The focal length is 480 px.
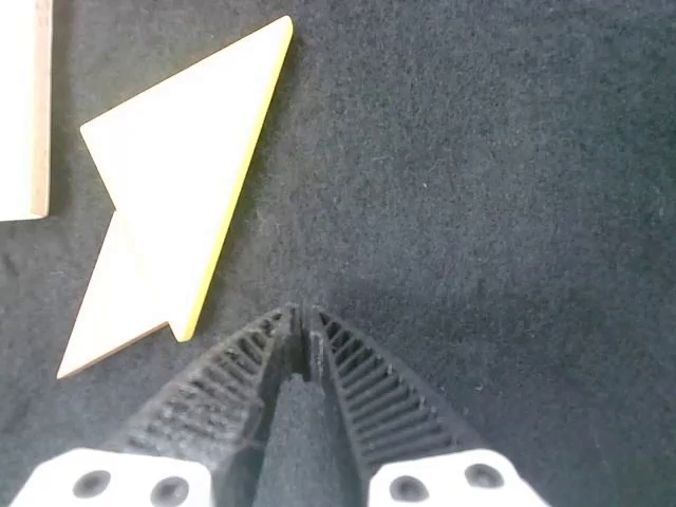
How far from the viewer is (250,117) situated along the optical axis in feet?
0.509

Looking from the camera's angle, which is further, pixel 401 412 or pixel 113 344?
pixel 113 344

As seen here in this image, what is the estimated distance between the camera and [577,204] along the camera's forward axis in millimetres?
137

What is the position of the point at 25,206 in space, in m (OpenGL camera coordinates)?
(-0.096, 0.013, -0.152)

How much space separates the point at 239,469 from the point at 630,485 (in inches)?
4.12

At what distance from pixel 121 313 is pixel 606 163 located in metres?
0.158

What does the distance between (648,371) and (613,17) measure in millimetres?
104

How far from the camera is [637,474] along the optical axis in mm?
125

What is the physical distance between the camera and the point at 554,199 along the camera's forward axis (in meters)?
0.139

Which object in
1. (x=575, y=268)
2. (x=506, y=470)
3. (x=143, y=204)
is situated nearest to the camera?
(x=506, y=470)

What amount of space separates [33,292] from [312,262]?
0.328ft

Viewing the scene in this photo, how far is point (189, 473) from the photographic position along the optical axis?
0.076 meters

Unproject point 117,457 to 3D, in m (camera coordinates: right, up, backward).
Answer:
(-0.035, -0.035, -0.079)

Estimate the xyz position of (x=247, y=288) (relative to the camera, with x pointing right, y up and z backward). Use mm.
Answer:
(-26, -13, -148)

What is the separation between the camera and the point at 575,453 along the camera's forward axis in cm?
13.0

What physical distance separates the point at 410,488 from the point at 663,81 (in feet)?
0.450

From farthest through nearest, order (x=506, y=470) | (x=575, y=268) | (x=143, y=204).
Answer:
1. (x=143, y=204)
2. (x=575, y=268)
3. (x=506, y=470)

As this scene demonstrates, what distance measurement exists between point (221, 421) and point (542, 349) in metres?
0.091

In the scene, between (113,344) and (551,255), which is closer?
(551,255)

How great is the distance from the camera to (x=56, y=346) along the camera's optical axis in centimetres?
16.5

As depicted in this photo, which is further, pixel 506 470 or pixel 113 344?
pixel 113 344

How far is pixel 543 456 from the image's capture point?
13.2cm

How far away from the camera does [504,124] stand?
0.481 ft
